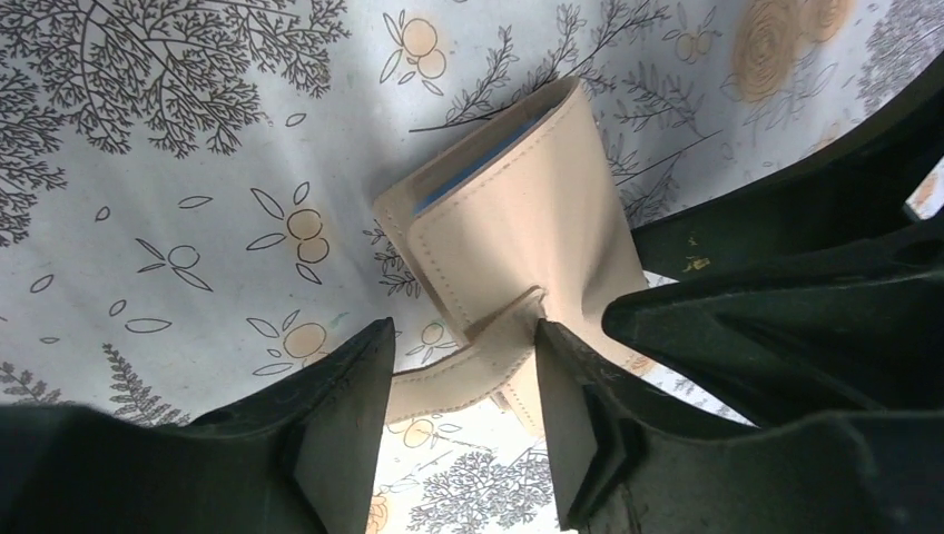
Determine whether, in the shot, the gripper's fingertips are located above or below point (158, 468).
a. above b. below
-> a. above
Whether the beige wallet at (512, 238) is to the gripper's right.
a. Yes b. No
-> a. Yes
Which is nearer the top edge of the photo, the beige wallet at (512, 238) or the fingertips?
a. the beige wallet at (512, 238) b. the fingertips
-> a. the beige wallet at (512, 238)
